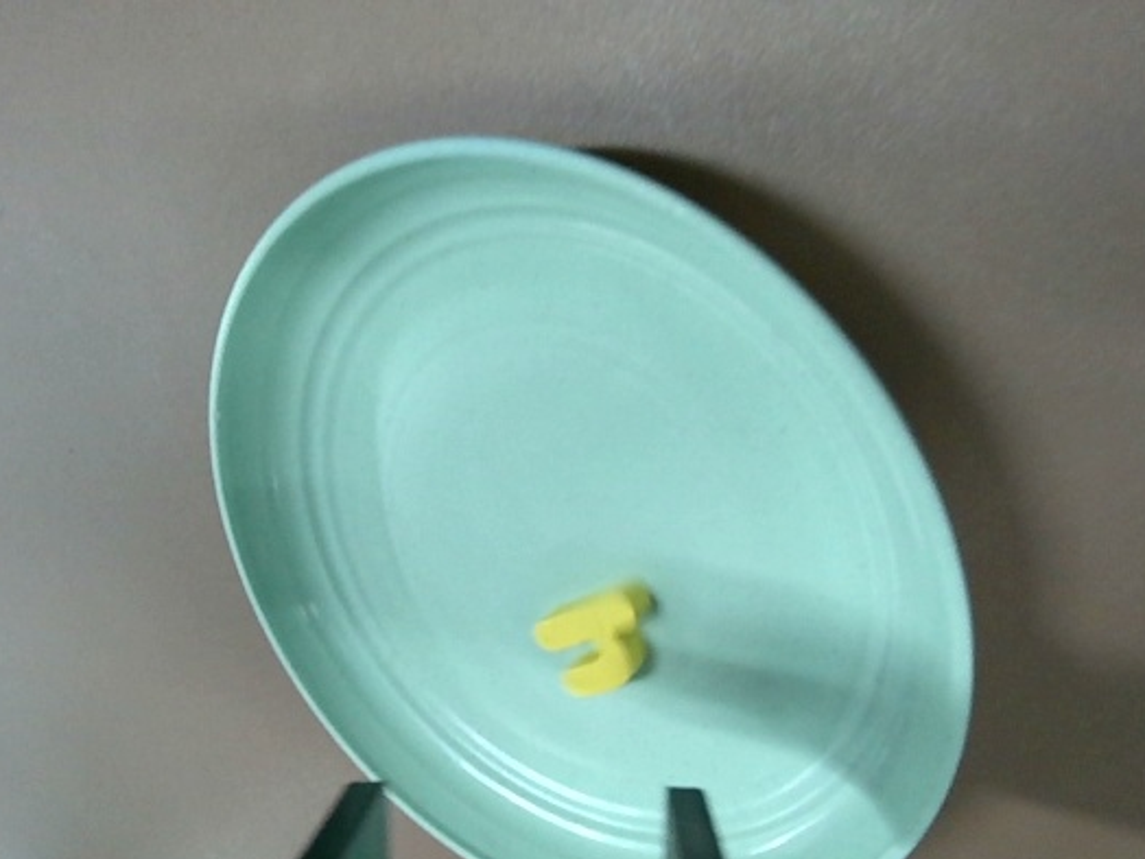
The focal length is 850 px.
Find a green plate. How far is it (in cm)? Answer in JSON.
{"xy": [527, 394], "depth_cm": 19.9}
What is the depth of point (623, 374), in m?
0.183
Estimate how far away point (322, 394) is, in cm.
22.8
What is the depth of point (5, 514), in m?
0.380
